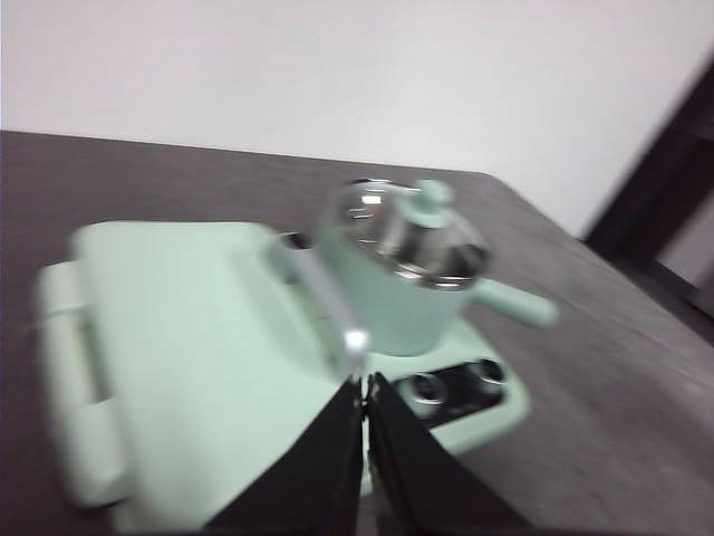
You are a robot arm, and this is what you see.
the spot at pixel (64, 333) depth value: 32.5 centimetres.
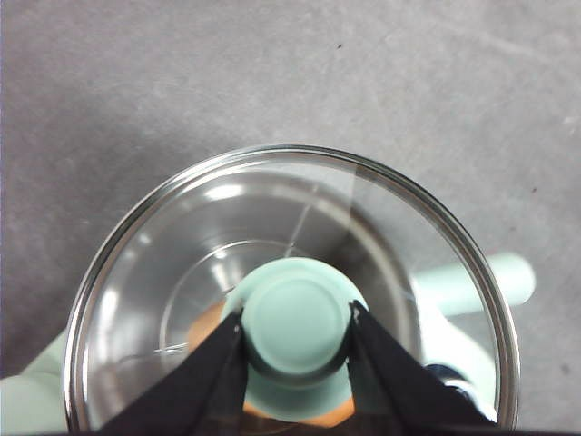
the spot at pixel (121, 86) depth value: 38.6 centimetres.
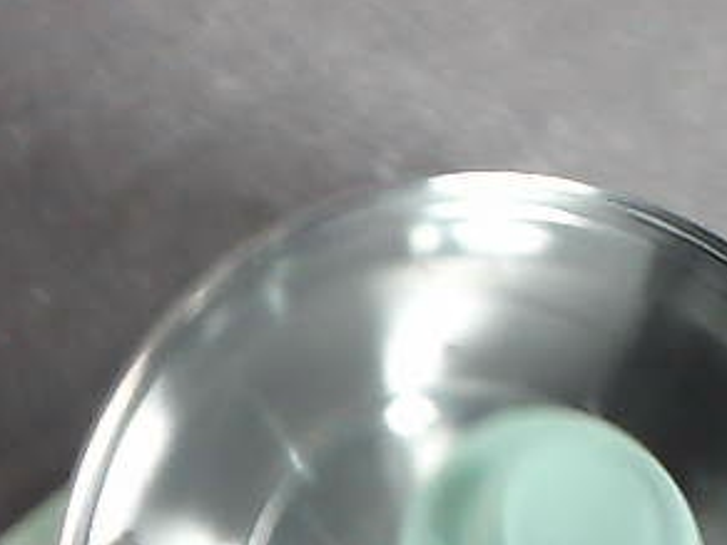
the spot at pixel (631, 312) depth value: 22.6 centimetres.
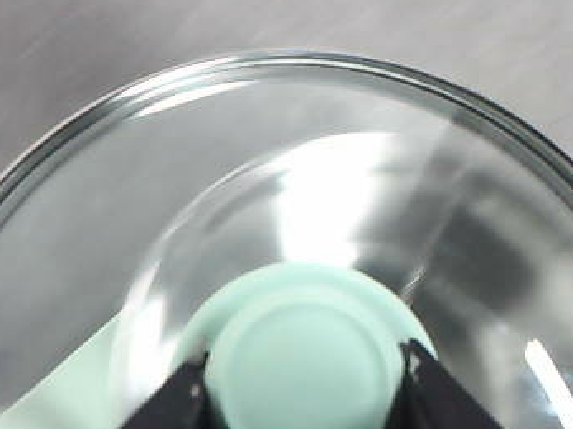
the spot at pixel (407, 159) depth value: 18.2 centimetres.
